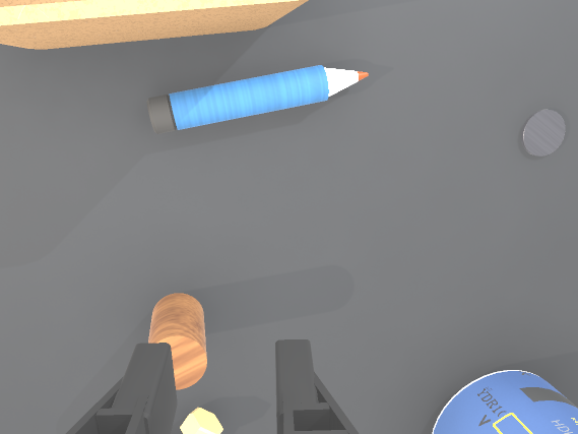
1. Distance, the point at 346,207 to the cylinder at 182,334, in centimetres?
8.8 centimetres
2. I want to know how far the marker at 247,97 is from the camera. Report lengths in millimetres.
186 millimetres
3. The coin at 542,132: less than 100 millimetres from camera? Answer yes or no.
no
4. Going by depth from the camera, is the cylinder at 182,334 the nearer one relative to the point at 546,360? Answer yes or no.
yes
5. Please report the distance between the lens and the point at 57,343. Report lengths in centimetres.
21.1 centimetres
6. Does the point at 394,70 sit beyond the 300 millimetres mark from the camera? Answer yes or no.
no
